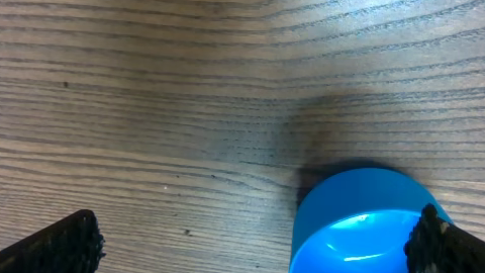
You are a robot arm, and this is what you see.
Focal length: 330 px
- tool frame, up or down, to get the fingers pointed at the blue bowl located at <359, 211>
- Down.
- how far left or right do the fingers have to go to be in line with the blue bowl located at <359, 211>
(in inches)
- Right 1.7 inches.
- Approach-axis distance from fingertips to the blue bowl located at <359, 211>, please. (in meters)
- 0.040 meters.
